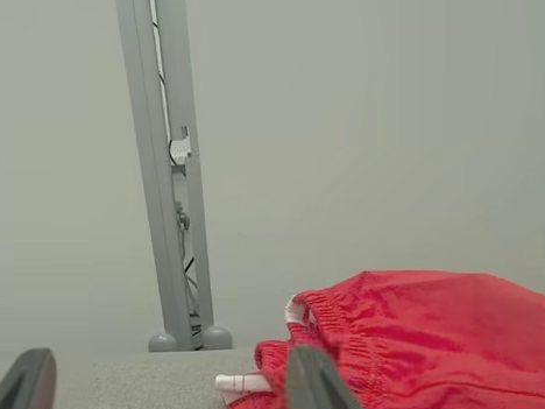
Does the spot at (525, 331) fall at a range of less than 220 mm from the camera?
No
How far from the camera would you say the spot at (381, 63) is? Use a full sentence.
The camera depth at the spot at (381, 63) is 668 mm.
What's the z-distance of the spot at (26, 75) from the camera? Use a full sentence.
In camera coordinates, the spot at (26, 75) has a depth of 638 mm.
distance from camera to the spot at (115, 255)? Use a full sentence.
The spot at (115, 255) lies at roughly 704 mm from the camera.
